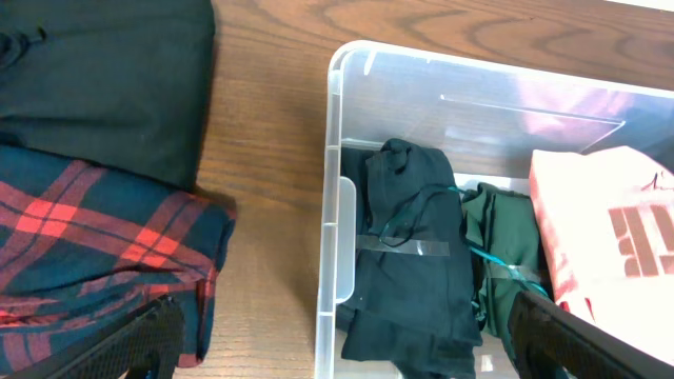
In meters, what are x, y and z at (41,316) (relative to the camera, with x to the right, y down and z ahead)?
(-0.210, 0.089, 0.239)

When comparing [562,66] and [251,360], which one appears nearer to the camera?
[251,360]

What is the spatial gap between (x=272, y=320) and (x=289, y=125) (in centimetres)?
19.5

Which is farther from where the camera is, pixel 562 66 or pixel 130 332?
pixel 562 66

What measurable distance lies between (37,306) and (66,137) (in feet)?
0.417

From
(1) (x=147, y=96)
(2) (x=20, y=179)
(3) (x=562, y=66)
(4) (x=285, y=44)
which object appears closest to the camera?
(2) (x=20, y=179)

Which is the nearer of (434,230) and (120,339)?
(120,339)

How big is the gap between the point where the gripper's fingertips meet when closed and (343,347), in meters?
0.208

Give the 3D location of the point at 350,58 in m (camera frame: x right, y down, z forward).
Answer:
(0.007, -0.093, 0.242)

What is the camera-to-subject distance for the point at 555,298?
29.7 cm

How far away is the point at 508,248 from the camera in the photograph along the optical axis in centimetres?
30.2

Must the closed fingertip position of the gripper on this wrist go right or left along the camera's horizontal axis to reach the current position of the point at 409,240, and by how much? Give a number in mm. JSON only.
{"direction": "right", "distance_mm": 62}

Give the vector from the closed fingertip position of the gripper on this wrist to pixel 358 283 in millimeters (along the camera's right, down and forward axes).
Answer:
(16, 43, 185)

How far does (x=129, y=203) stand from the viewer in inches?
10.37

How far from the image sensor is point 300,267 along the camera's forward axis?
32.4cm

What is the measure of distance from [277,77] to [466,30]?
263mm

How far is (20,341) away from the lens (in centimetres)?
23.7

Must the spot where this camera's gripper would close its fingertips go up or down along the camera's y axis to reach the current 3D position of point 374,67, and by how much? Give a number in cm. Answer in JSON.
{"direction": "up", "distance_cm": 12.7}

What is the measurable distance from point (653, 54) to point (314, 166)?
54.7cm

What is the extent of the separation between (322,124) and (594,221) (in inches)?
10.99

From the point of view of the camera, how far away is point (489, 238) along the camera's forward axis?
30.7 cm

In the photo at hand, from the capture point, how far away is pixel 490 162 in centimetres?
39.1

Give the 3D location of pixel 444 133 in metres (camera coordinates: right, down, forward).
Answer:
(0.106, -0.057, 0.345)

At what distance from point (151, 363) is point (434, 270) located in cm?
25.4

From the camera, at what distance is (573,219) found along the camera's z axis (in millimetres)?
310

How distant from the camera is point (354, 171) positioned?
329mm

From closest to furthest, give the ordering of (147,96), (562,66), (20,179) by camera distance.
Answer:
1. (20,179)
2. (147,96)
3. (562,66)
